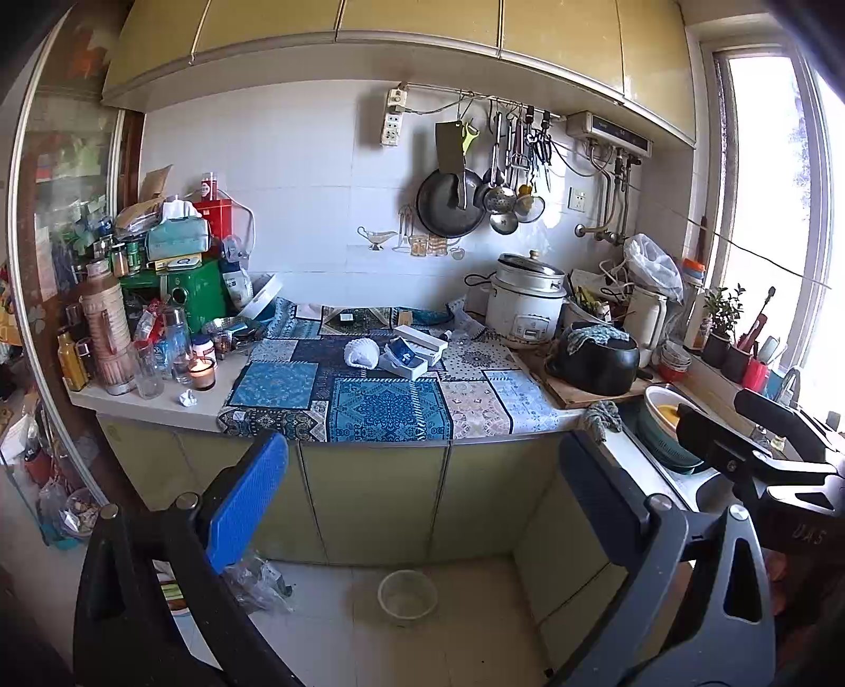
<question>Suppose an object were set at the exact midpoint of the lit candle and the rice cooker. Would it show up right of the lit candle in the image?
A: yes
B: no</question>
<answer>A</answer>
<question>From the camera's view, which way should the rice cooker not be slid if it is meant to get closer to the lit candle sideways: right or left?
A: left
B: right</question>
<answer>B</answer>
